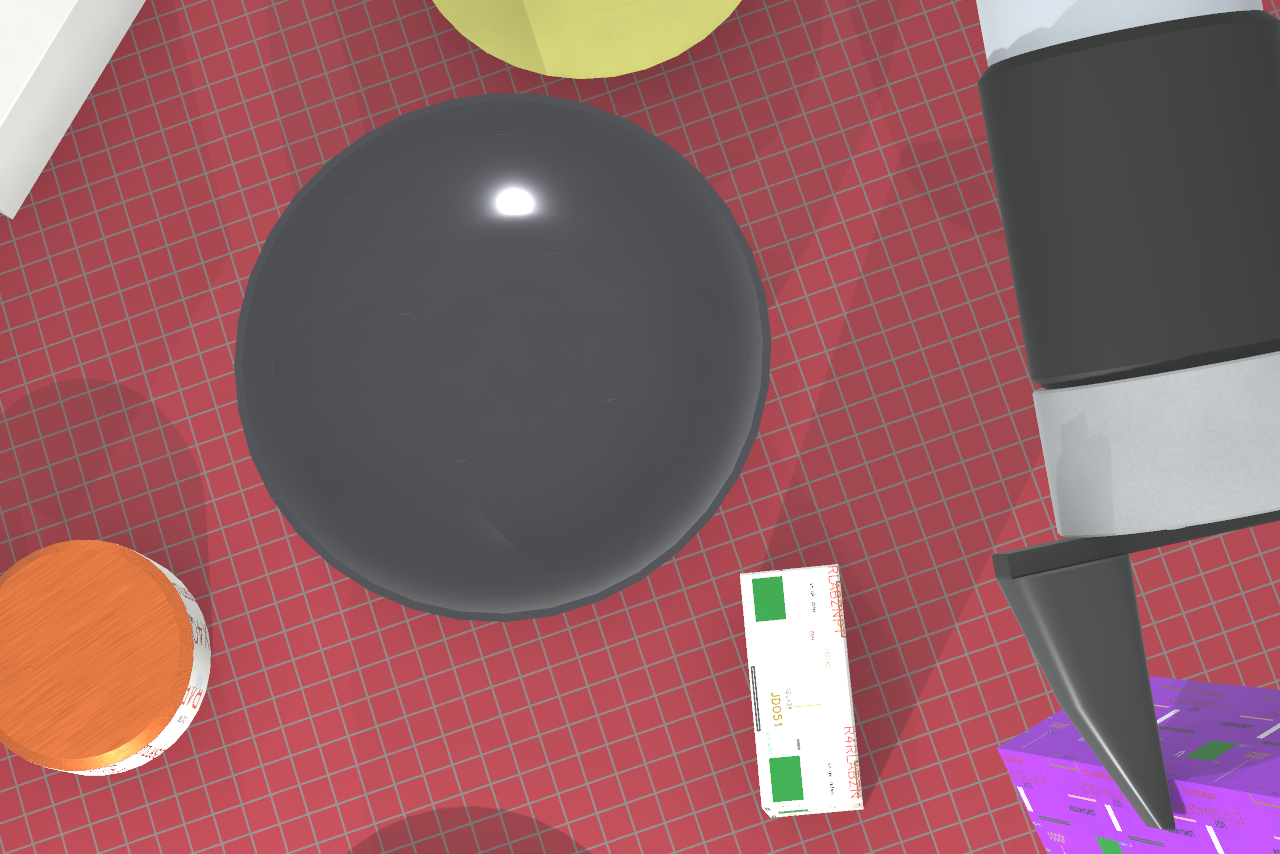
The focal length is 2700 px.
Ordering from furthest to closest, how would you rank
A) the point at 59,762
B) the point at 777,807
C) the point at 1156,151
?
the point at 59,762, the point at 777,807, the point at 1156,151

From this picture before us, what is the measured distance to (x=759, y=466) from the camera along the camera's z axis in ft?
3.31

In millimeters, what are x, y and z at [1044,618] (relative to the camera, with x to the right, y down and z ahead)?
(95, 45, 635)

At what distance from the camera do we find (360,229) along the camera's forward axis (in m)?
1.01

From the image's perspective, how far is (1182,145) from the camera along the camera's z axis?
0.62 m

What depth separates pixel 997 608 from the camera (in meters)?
0.99

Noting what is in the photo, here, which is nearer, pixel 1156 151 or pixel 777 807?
pixel 1156 151

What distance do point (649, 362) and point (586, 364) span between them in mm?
24

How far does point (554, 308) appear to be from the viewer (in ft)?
3.36

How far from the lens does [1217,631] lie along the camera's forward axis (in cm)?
98.4

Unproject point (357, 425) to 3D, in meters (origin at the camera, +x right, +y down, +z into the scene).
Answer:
(-0.106, -0.001, 1.013)

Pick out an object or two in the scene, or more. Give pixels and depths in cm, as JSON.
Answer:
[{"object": "can", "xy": [97, 658], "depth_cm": 98.3}]

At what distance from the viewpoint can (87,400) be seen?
1.04 m

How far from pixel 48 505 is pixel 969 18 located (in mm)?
399

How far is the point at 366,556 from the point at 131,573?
3.50 inches

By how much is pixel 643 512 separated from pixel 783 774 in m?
0.12

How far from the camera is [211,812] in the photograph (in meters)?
1.00

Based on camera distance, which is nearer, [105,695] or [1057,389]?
[1057,389]
